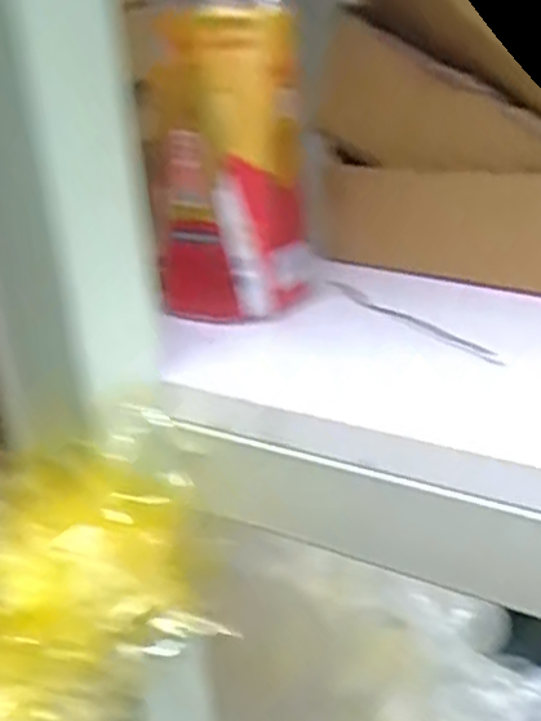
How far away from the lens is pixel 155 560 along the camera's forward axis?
0.279 metres

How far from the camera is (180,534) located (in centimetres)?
28.5

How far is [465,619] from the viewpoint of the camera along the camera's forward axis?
2.400 feet

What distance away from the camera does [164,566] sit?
282 mm

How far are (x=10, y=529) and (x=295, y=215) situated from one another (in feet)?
0.676

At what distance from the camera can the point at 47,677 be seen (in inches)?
9.68

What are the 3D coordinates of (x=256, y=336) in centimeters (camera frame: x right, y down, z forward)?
(-0.7, -1.2, 39.6)

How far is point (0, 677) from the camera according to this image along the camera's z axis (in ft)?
0.793

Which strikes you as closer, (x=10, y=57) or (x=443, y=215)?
(x=10, y=57)

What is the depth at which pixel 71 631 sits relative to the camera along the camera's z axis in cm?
24.9

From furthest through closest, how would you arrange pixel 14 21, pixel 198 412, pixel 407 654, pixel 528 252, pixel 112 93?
pixel 407 654 → pixel 528 252 → pixel 198 412 → pixel 112 93 → pixel 14 21

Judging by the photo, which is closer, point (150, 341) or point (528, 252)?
point (150, 341)

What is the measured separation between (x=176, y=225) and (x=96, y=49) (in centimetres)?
11.9

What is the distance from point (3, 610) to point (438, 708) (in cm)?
53.1

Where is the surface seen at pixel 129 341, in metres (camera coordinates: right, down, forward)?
(-0.055, -0.007, 0.312)

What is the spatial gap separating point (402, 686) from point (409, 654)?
27 millimetres

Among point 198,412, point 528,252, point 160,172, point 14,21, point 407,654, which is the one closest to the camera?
point 14,21

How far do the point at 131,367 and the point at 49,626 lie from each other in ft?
0.349

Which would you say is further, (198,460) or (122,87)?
(198,460)

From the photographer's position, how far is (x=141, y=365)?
32.1 centimetres

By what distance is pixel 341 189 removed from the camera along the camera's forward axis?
47.1 cm

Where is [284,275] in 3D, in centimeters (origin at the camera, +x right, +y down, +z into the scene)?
(0.7, -4.1, 39.0)

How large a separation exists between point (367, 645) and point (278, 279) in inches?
15.76
